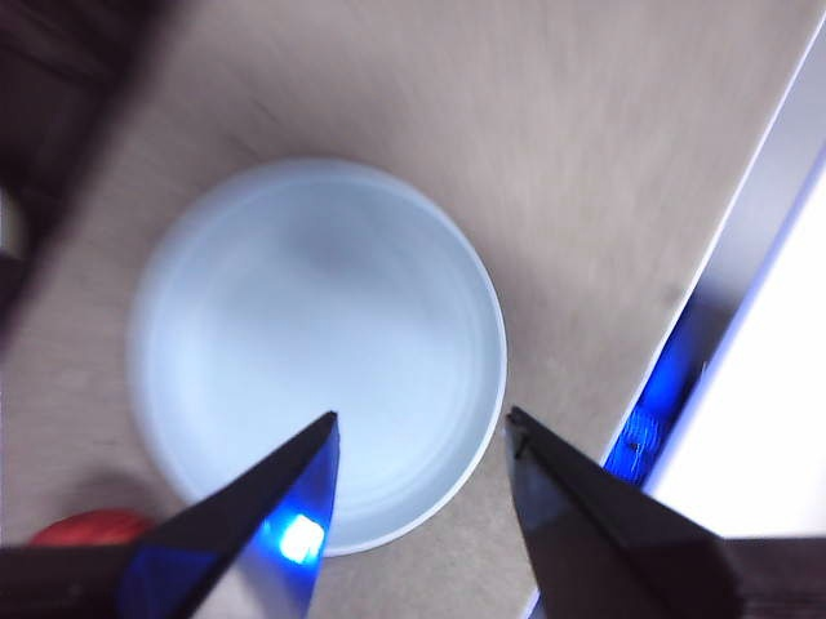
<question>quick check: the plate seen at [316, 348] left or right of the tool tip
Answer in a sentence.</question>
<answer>To reach the plate seen at [316, 348], the hand has to go left.</answer>
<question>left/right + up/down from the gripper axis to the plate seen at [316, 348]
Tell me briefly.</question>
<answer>Move the gripper 5.8 centimetres left and 5.9 centimetres down.</answer>
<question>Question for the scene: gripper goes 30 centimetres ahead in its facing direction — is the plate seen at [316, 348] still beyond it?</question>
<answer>No.</answer>
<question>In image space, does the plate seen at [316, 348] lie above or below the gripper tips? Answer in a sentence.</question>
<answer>The plate seen at [316, 348] appears above the gripper tips in the photo.</answer>
